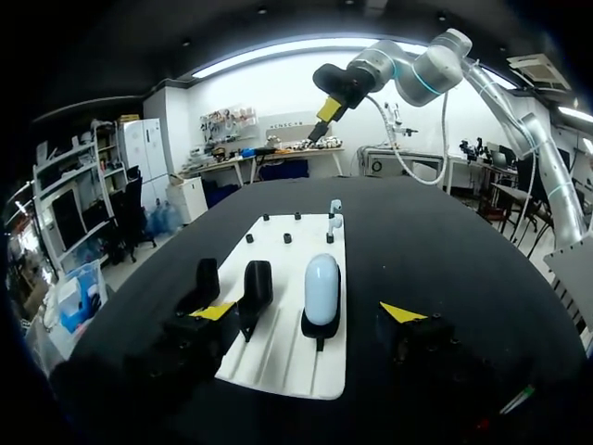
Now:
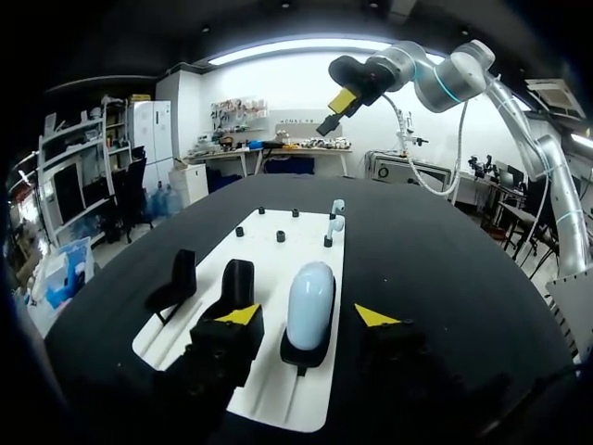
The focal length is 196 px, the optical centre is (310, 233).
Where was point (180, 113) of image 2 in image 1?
[170, 129]
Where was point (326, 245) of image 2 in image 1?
[329, 241]
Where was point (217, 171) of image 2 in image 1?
[213, 183]
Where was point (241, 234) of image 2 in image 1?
[251, 240]
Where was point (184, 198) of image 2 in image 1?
[184, 213]
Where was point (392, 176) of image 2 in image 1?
[385, 169]
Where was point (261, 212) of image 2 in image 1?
[266, 219]
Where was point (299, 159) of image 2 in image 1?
[293, 162]
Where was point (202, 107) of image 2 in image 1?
[191, 120]
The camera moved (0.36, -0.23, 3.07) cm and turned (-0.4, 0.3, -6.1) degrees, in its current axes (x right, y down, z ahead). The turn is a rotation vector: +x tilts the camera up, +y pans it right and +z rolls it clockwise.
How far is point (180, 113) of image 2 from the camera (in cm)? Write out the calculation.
Same point in image 1: (170, 129)
Lens distortion: too large to triangulate
Estimated depth ≈ 237.9 cm
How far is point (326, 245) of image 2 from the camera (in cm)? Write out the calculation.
Same point in image 1: (329, 241)
Lens distortion: small
Corrected for the turn = (329, 241) rotated by (0.4, -0.3, 6.1) degrees = (327, 242)
Parallax in y = 242 − 245 = -3 px, too small to triangulate
Estimated depth ≈ 24.1 cm
